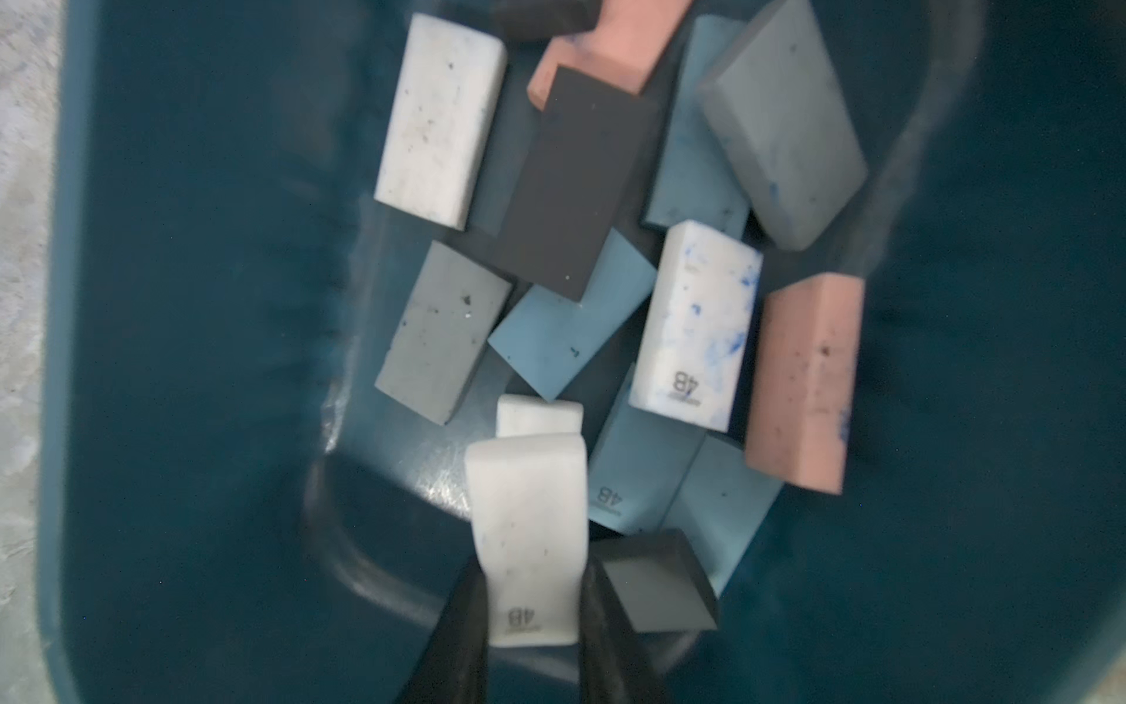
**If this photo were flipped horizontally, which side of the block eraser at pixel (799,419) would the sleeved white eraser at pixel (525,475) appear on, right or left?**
Right

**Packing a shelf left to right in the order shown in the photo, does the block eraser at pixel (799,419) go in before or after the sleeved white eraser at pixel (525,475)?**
After

